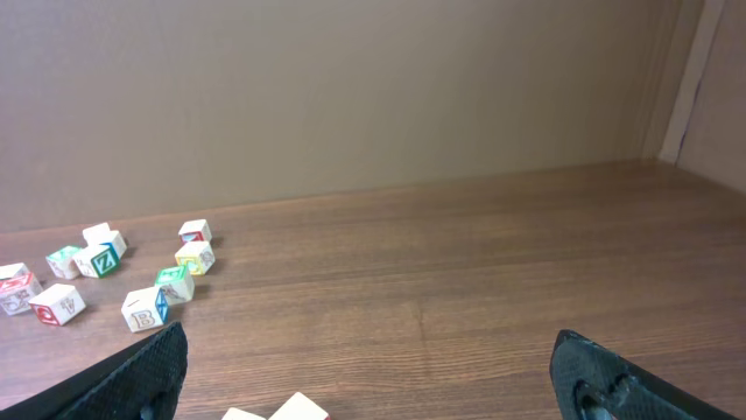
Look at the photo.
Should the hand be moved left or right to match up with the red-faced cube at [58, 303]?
left
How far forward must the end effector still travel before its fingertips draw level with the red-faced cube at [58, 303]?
0.241m
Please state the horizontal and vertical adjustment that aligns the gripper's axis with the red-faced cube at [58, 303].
0.327m left / 0.182m down
